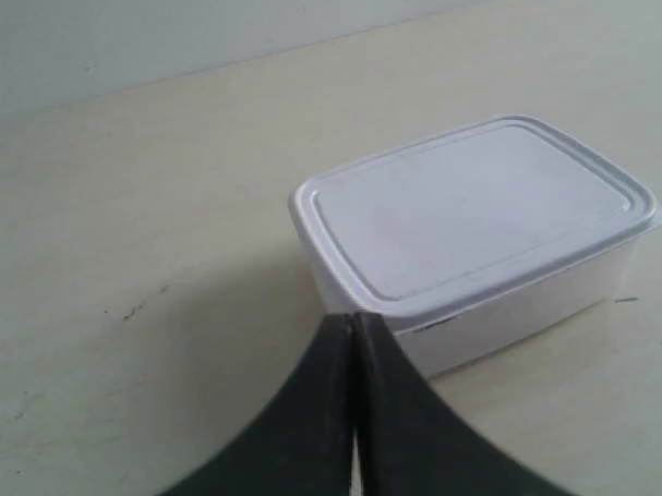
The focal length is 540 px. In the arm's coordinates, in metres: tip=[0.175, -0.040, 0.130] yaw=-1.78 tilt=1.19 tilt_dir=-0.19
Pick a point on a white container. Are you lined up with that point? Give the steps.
White container: pixel (480, 234)
Going straight down, the gripper lands: below the picture
Offset right in the picture ~ 0.064 m
Offset up in the picture ~ 0.138 m
Picture right, in the arm's axes = (cos(yaw), sin(yaw)) = (cos(-1.78), sin(-1.78)) = (-0.208, -0.978)
Picture up, in the arm's axes = (-sin(yaw), cos(yaw)) = (0.978, -0.208)
Move = offset right * picture right + offset up * picture up = 0.064 * (-0.208, -0.978) + 0.138 * (0.978, -0.208) = (0.122, -0.091) m
New position = tip + move = (0.175, -0.040) + (0.122, -0.091) = (0.297, -0.131) m
Length of the move = sqrt(0.122**2 + (-0.091)**2) = 0.152 m
Lined up (within 0.02 m)? 0.152 >= 0.02, so no
